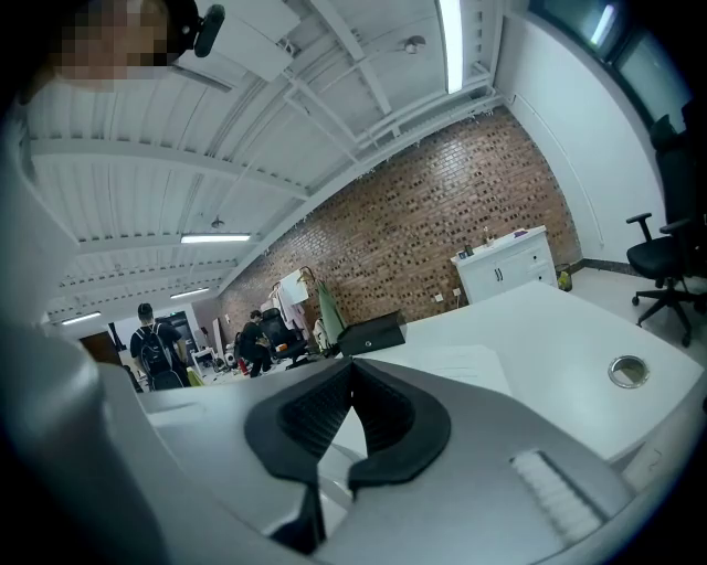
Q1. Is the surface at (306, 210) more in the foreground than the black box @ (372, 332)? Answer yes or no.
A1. no

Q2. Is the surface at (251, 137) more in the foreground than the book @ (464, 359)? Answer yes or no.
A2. no

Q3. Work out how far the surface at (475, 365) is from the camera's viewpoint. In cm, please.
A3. about 26.1 centimeters

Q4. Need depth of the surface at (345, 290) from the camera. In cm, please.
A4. about 259.6 centimeters

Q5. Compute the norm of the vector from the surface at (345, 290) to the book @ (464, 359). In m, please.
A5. about 2.330 meters

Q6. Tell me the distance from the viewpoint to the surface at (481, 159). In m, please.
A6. about 1.494 meters

